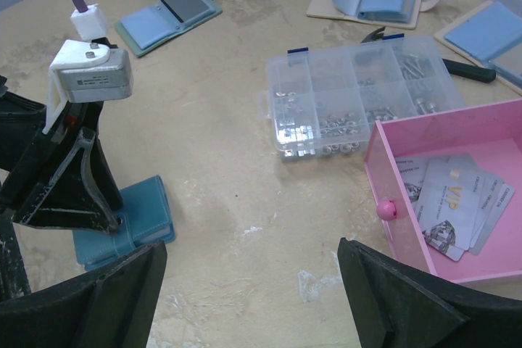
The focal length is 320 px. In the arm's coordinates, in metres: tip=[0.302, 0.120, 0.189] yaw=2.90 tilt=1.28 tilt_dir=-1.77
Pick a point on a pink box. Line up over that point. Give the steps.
Pink box: pixel (505, 132)
Spot straight below the gripper: (276, 311)
Gap right in the image ≈ 0.253 m
Gap up in the image ≈ 0.164 m
Image right, in the arm's axes = (cos(yaw), sin(yaw)) = (cos(2.90), sin(2.90)) = (-0.971, 0.239)
Image up, in the arm's axes = (-sin(yaw), cos(yaw)) = (-0.239, -0.971)
Move = gap right * image right + gap up * image up = 0.253 * (-0.971, 0.239) + 0.164 * (-0.239, -0.971) = (-0.285, -0.099) m
Target = tip + move = (0.302, 0.120) + (-0.285, -0.099) = (0.017, 0.021) m
Distance to move = sqrt((-0.285)^2 + (-0.099)^2) = 0.302 m
Lined up already (within 0.02 m)? 0.302 >= 0.02, so no
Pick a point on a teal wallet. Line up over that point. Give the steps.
Teal wallet: pixel (147, 226)
Spot straight below the gripper: (276, 311)
Gap right in the image ≈ -0.130 m
Gap up in the image ≈ 0.083 m
Image right, in the arm's axes = (cos(yaw), sin(yaw)) = (cos(2.90), sin(2.90)) = (-0.971, 0.239)
Image up, in the arm's axes = (-sin(yaw), cos(yaw)) = (-0.239, -0.971)
Move = gap right * image right + gap up * image up = -0.130 * (-0.971, 0.239) + 0.083 * (-0.239, -0.971) = (0.106, -0.112) m
Target = tip + move = (0.302, 0.120) + (0.106, -0.112) = (0.408, 0.008) m
Distance to move = sqrt(0.106^2 + (-0.112)^2) = 0.154 m
Lined up already (within 0.02 m)? 0.154 >= 0.02, so no
